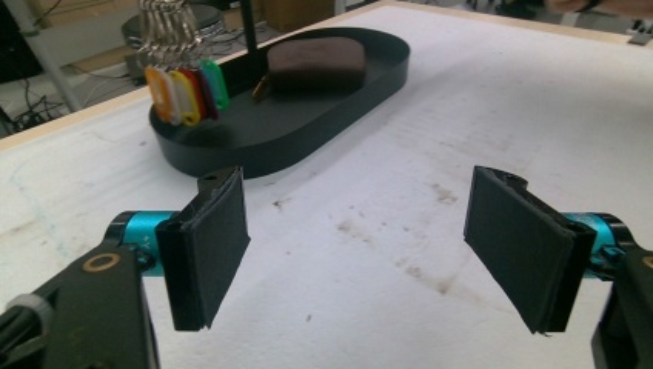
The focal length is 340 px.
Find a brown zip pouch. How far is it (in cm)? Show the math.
Position in the image: (318, 60)
Endpoints: (266, 71), (366, 62)
Size in pixels = √((366 - 266)² + (71 - 62)²) = 100 px
True size ≈ 10.6 cm
Distance = focal length × true size / size in pixels = 340 × 10.6 / 100 = 36.0 cm
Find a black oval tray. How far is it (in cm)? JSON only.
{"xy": [324, 116], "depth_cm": 27.0}
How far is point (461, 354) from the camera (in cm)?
15.5
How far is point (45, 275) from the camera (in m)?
0.20
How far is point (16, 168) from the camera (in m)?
0.28
